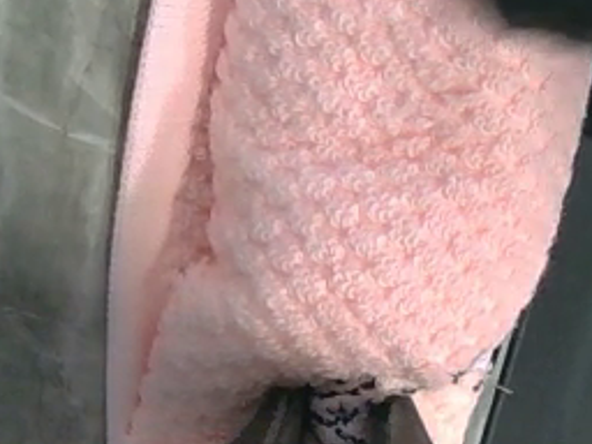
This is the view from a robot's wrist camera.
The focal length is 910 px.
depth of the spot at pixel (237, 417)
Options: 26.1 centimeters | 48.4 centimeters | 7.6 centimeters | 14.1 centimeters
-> 14.1 centimeters
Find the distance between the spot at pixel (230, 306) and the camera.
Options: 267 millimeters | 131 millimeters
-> 131 millimeters
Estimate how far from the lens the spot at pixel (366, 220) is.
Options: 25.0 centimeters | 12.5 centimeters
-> 12.5 centimeters
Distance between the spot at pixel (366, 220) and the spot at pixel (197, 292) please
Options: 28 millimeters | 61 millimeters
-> 28 millimeters
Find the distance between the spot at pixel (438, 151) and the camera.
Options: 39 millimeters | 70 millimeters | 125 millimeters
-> 125 millimeters
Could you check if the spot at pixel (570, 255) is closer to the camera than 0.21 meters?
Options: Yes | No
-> No
